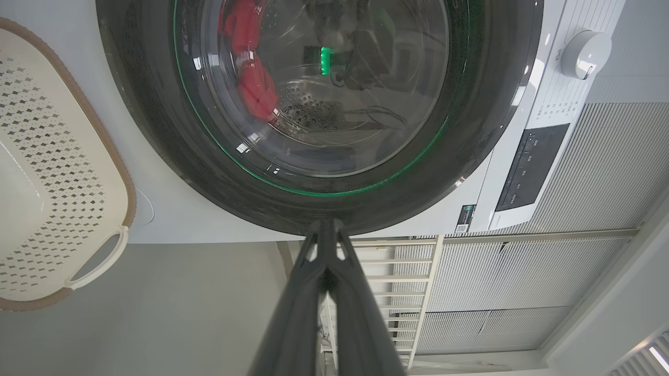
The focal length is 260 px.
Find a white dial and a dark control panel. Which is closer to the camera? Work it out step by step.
White dial: pixel (585, 52), depth ≈ 29.2 cm
Dark control panel: pixel (530, 167), depth ≈ 37.8 cm
Compare the depths: 29.2 < 37.8
Answer: white dial
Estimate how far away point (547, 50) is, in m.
0.296
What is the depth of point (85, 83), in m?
0.336
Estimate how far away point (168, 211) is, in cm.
44.8
